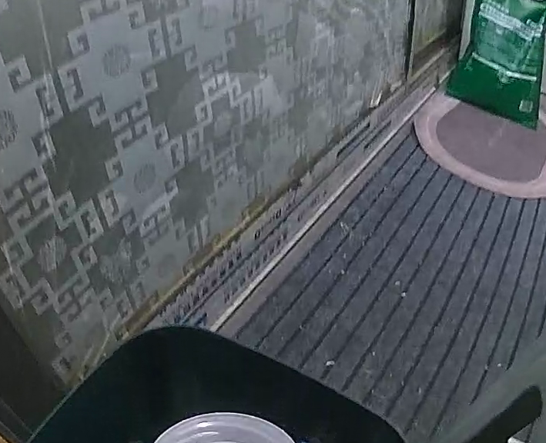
Q1. What is the true 3D distance from the surface at (x=102, y=379) to the surface at (x=13, y=65)? Tell me briefly.
A1. roughly 220 millimetres

Q2. What depth would a depth sensor at the camera report for the surface at (x=13, y=65)? Tell me briefly.
A2. 263 millimetres or so.

Q3. If I'm looking through this camera, how far away is the surface at (x=182, y=352)? Answer in a sentence.
A3. I'd say 319 millimetres.

Q4. How far does the surface at (x=151, y=150) sit from the surface at (x=306, y=321)? Tell me briefly.
A4. Approximately 358 millimetres.

Q5. Determine whether the surface at (x=306, y=321) is positioned farther from the camera than the surface at (x=102, y=379).
A5. yes

